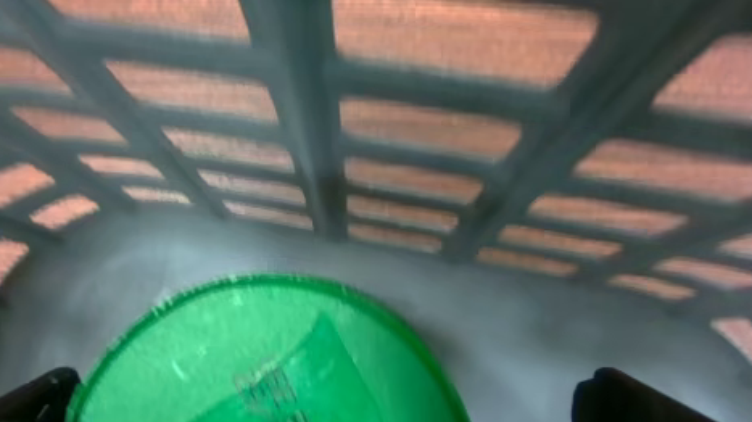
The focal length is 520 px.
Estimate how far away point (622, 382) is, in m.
0.085
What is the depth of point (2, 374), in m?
0.158
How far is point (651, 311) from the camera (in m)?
0.144
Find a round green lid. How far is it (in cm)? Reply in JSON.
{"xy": [268, 395], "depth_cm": 7.5}
